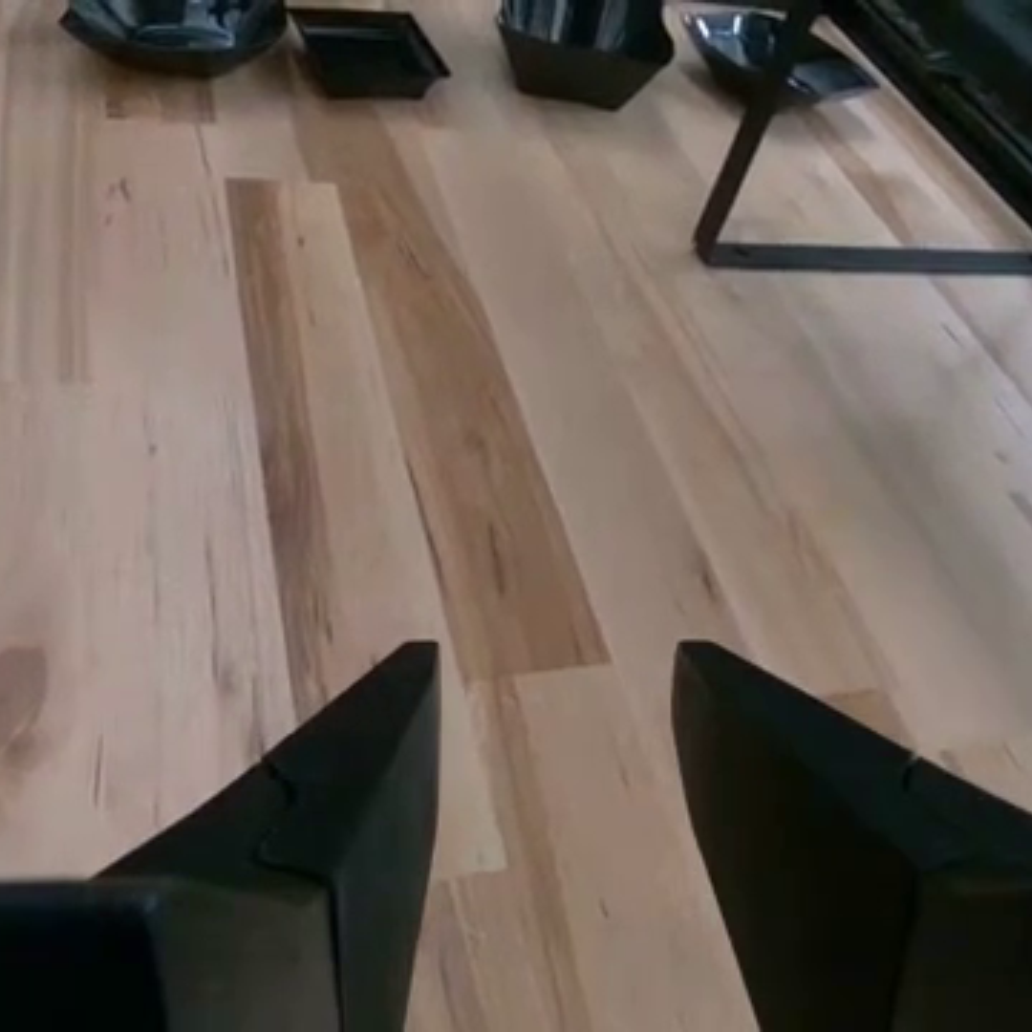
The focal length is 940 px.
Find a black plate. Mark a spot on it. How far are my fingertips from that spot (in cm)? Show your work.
Where the fingertips would meet: at (582, 688), depth ≈ 10.9 cm
Black plate: at (371, 55), depth ≈ 43.1 cm
Ahead = object depth - fingertip depth = 43.1 - 10.9 = 32.2 cm
Right of the fingertips ≈ -6.6 cm
Down from the fingertips ≈ -23.6 cm
Straight-line distance = √(ahead² + right² + down²) = √(32.2² + (-6.6)² + (-23.6)²) = 40.5 cm
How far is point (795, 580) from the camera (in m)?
0.298
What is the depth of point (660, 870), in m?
0.229
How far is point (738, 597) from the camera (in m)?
0.288
